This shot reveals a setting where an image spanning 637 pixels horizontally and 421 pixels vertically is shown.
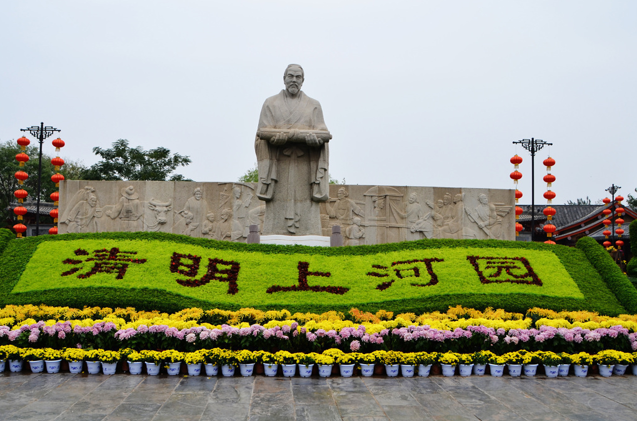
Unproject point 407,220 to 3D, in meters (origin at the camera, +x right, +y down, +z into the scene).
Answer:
(2.58, 0.31, 14.00)

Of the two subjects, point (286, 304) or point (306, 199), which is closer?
point (286, 304)

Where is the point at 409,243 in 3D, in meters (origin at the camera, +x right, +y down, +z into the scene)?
(1.58, 0.57, 8.29)

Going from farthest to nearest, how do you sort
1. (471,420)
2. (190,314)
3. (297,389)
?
(190,314) > (297,389) > (471,420)

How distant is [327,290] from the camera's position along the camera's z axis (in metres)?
6.83

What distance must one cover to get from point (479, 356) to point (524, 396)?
766 mm

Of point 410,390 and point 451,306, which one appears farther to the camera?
point 451,306

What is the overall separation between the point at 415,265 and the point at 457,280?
2.44 feet

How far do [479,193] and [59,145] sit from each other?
12.7m

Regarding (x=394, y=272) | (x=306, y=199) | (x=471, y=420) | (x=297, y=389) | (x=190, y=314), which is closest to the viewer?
(x=471, y=420)

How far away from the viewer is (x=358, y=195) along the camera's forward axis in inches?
554

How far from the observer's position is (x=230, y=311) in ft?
19.9

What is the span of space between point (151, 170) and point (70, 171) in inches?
373

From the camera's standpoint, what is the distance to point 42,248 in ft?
23.9

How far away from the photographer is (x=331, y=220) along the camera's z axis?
1392 cm

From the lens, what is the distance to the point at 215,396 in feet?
13.1

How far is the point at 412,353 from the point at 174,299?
10.4ft

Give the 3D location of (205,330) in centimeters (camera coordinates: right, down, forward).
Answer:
(-118, 125, 492)

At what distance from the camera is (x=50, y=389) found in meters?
4.12

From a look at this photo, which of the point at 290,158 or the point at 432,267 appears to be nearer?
the point at 432,267

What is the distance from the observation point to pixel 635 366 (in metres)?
5.12

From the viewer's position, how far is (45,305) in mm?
6023

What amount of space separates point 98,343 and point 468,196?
11613 millimetres
